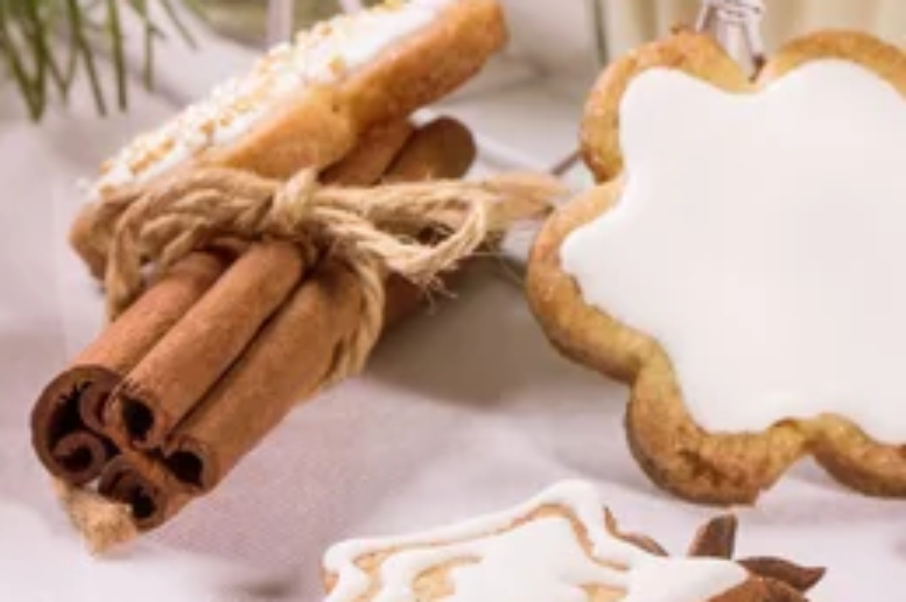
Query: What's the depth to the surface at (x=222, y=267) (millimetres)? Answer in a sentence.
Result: The distance between the lens and the surface at (x=222, y=267) is 562 millimetres.
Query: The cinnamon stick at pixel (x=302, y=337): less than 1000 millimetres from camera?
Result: Yes.
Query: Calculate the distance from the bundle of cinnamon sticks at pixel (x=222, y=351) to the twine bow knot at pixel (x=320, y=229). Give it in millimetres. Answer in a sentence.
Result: A straight line from the bundle of cinnamon sticks at pixel (x=222, y=351) to the twine bow knot at pixel (x=320, y=229) would be 22 millimetres long.
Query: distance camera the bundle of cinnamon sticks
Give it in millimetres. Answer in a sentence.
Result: The bundle of cinnamon sticks lies at roughly 547 millimetres from the camera.
